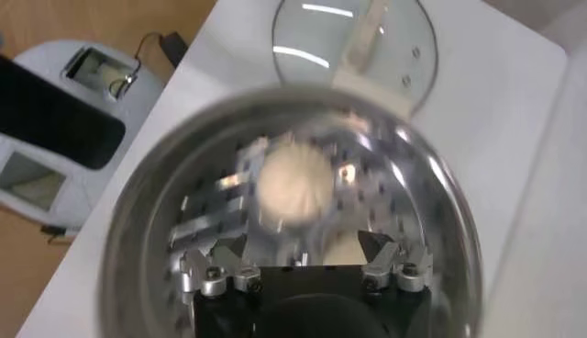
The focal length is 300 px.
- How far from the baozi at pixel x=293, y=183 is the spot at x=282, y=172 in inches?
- 0.5 inches
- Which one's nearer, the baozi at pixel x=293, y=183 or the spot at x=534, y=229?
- The baozi at pixel x=293, y=183
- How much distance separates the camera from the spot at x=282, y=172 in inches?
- 10.4 inches
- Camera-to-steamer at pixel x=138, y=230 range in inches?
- 10.4 inches
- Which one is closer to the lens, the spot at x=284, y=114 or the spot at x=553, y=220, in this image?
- The spot at x=284, y=114
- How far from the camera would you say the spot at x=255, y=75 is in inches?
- 18.6 inches
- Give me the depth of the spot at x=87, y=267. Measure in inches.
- 16.3 inches
